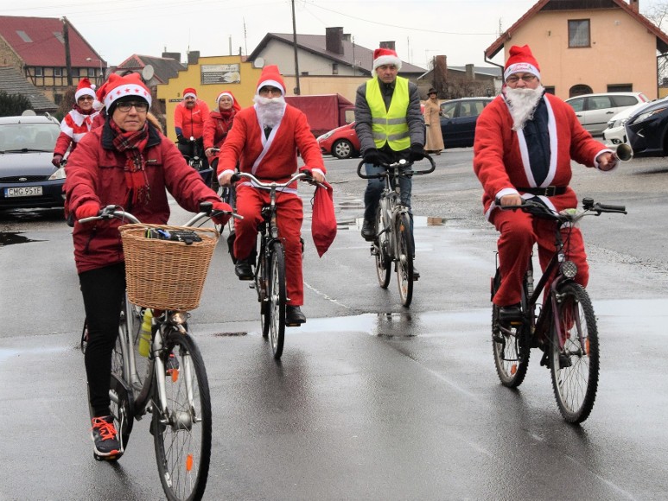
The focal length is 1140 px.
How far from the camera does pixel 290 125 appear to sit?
334 inches

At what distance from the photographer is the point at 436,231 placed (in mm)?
14845

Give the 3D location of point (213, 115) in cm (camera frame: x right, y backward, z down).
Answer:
(-153, -1456, -173)

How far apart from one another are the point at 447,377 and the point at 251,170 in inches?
97.4

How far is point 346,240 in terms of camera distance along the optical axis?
1432cm

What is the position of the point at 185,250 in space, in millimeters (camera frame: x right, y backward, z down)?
(-573, -4397, 2)

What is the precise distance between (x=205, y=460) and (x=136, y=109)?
1813 millimetres

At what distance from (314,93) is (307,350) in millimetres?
72862

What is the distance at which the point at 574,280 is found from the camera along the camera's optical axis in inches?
236

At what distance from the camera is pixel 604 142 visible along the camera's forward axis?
28.5m

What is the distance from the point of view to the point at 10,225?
1795cm

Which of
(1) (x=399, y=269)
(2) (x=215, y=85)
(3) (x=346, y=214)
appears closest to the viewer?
(1) (x=399, y=269)

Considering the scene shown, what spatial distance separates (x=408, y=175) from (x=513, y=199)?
438 centimetres

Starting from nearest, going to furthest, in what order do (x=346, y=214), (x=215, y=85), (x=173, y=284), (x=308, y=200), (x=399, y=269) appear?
(x=173, y=284) < (x=399, y=269) < (x=346, y=214) < (x=308, y=200) < (x=215, y=85)

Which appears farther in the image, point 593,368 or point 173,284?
point 593,368

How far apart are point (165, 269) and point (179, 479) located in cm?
90

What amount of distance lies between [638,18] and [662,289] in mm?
49106

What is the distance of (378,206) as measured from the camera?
10772 millimetres

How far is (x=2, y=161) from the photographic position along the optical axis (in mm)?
18449

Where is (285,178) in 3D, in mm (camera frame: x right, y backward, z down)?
(-364, -8564, -542)

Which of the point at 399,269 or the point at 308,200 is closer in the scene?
the point at 399,269

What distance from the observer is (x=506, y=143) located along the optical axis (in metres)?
6.35

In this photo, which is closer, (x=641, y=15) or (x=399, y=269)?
(x=399, y=269)
